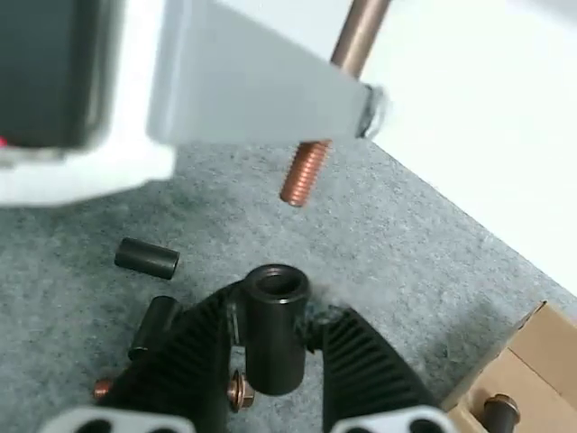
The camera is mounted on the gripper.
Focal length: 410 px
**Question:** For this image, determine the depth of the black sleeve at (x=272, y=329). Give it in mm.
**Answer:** about 107 mm

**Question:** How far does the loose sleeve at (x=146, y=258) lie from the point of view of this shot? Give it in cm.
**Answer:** about 24 cm

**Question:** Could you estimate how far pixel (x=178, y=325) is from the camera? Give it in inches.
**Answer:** about 4 in

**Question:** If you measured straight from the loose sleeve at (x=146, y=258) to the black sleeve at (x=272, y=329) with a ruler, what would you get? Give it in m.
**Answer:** about 0.16 m

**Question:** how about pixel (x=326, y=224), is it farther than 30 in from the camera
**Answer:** no

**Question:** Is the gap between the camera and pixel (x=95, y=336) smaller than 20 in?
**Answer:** yes

